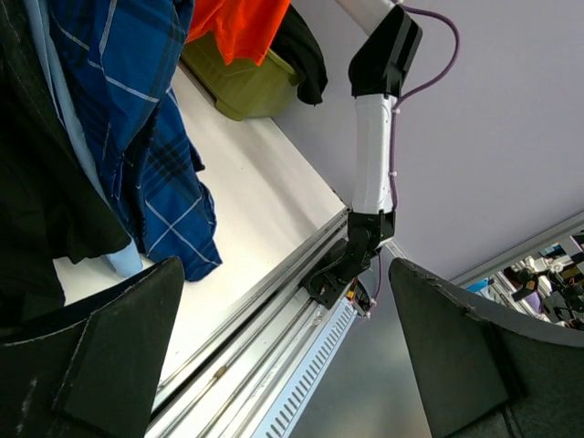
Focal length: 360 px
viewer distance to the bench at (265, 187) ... 70.6 cm
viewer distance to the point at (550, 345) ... 6.1 cm
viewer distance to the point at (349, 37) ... 81.7 cm
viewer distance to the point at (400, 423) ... 56.3 cm
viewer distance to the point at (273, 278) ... 57.4 cm
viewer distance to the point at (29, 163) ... 29.8 cm
